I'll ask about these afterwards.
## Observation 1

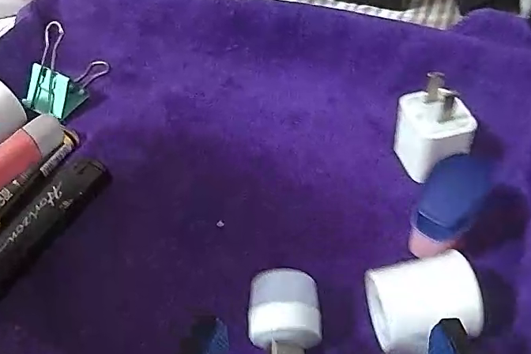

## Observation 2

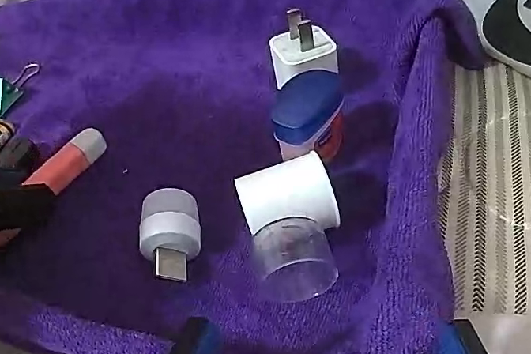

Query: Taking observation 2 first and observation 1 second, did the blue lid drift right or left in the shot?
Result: Right.
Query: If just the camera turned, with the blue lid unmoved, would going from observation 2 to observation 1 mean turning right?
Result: No.
